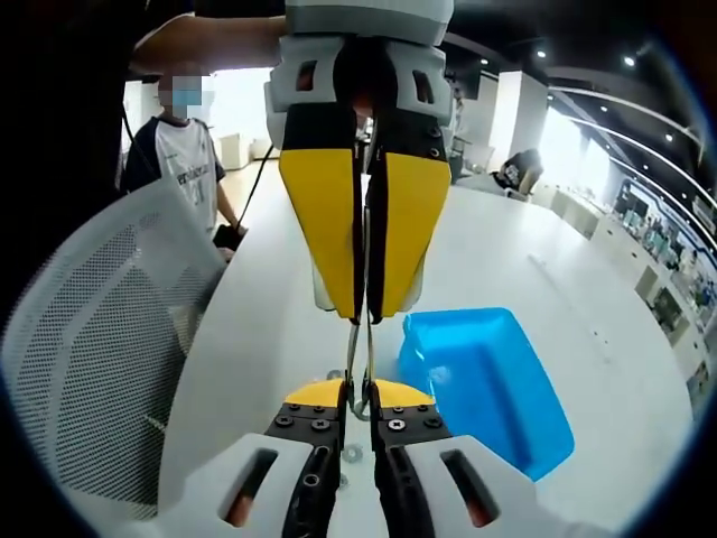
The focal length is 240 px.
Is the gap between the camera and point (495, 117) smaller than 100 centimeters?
Nope

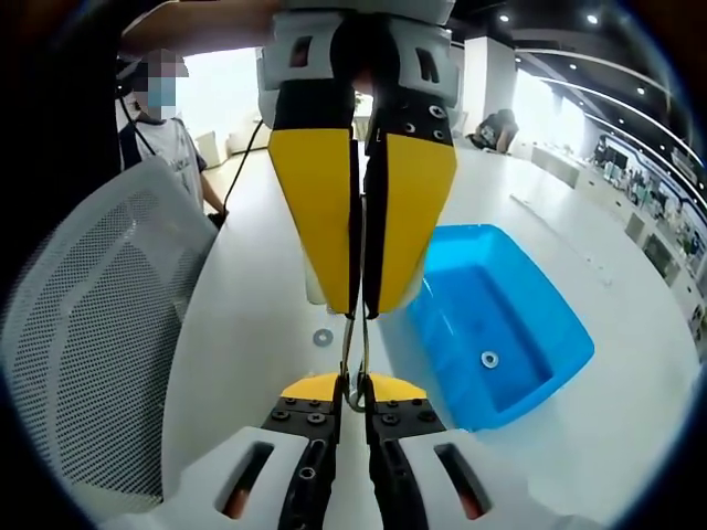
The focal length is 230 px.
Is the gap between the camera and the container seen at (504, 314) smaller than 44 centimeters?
Yep

